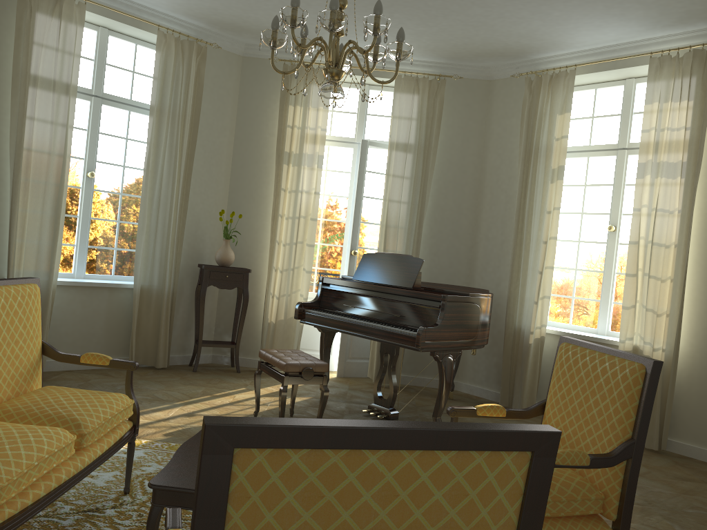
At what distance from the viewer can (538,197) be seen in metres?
6.13

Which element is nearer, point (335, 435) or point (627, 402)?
point (335, 435)

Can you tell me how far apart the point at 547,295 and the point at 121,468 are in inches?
163

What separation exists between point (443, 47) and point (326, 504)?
19.4ft

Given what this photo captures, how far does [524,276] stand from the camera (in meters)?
6.21

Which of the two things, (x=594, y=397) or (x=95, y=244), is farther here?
(x=95, y=244)

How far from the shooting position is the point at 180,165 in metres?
6.30

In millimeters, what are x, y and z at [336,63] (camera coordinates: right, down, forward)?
(-82, -977, 2972)

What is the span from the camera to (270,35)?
2.94 metres

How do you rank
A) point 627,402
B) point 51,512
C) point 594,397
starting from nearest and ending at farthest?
point 627,402
point 594,397
point 51,512

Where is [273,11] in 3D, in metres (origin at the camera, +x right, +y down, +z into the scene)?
(-0.76, -2.40, 5.79)

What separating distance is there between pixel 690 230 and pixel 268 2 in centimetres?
418

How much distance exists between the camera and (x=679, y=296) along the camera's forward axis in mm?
5159

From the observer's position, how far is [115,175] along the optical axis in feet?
20.9

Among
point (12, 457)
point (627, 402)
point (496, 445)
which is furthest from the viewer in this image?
point (627, 402)

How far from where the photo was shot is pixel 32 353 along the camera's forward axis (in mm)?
3070

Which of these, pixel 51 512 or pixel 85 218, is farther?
pixel 85 218

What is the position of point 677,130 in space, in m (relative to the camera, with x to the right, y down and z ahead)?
(2.75, -1.14, 5.18)

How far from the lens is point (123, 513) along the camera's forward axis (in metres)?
3.00

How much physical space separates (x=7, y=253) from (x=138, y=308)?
1313 mm

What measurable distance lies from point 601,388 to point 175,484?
178 centimetres

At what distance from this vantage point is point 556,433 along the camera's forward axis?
1.15 m

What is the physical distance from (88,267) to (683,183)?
5.63m
